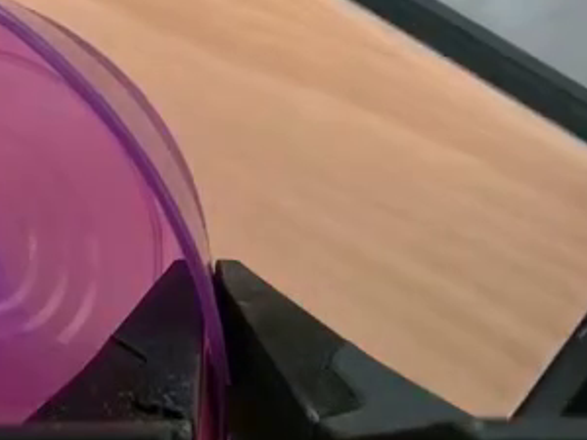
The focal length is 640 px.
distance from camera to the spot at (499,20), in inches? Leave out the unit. 42.2
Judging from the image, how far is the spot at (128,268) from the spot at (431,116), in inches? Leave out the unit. 2.8
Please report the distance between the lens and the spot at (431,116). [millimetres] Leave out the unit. 136
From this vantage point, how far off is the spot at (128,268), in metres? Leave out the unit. 0.138
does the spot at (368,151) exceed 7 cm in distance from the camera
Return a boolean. True
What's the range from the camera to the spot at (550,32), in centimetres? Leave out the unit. 107.1
